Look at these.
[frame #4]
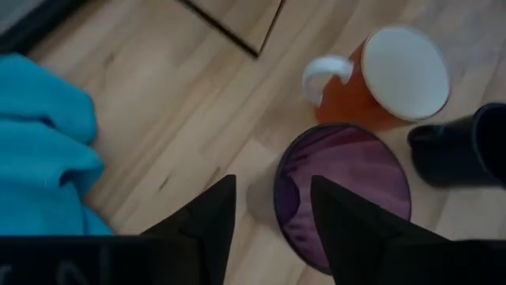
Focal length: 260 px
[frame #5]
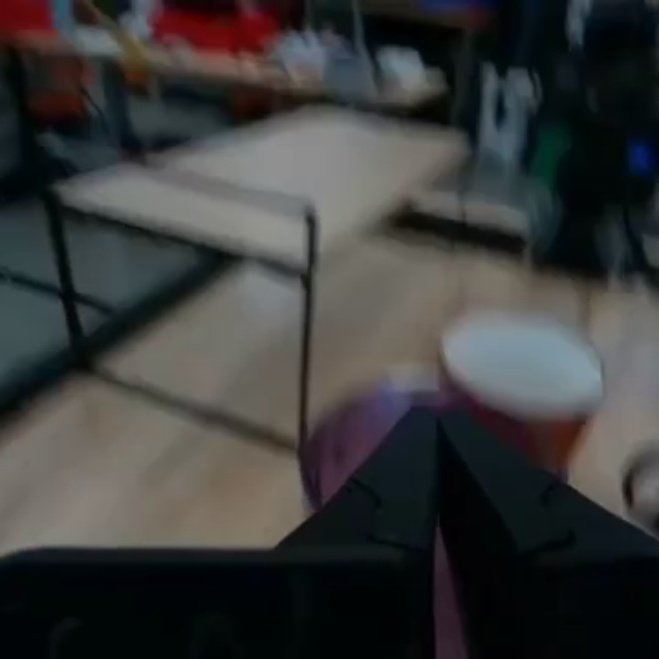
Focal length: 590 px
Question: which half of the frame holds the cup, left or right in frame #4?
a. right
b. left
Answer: a

